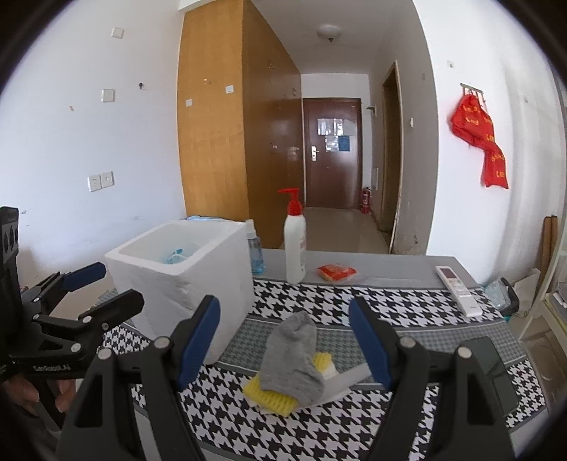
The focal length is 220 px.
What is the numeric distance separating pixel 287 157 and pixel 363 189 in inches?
66.15

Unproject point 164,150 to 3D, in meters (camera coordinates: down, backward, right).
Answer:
(-0.673, -1.333, -0.883)

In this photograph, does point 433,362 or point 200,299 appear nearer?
point 433,362

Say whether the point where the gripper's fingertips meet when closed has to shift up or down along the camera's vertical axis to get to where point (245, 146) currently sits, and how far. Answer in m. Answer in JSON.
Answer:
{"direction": "up", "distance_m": 0.692}

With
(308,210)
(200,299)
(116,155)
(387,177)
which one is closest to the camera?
(200,299)

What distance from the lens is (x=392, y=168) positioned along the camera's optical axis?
2379 mm

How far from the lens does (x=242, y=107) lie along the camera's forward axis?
126.2cm

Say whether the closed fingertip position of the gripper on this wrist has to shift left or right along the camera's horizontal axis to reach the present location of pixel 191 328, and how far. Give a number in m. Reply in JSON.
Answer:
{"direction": "left", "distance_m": 0.041}

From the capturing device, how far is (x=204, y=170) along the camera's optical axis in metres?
1.507

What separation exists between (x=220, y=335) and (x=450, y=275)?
50.7 centimetres

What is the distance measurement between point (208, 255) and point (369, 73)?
158.15 inches

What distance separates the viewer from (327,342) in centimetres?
30.6

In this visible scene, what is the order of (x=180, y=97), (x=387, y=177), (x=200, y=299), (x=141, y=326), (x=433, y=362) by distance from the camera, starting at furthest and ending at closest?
(x=387, y=177) → (x=180, y=97) → (x=141, y=326) → (x=200, y=299) → (x=433, y=362)

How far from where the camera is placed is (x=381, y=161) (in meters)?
2.606

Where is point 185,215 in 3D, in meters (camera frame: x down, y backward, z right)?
(-0.217, -1.680, -0.825)

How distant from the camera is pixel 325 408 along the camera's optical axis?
0.661 feet

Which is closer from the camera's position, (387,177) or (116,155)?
(116,155)

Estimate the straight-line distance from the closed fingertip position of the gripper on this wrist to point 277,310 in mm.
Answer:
273

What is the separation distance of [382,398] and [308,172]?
385.4cm

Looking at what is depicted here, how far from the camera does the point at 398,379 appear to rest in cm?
5.8

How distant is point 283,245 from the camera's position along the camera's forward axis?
2.477 meters

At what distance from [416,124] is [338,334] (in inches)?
66.88

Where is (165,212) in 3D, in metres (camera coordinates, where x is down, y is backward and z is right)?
(-0.212, -1.440, -0.883)

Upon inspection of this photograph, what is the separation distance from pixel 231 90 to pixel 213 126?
0.297 metres

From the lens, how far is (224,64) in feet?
3.724

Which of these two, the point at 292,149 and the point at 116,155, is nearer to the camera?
the point at 116,155

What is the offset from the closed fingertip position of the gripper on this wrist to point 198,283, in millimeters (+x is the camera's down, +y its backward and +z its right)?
(12, -104, -99)
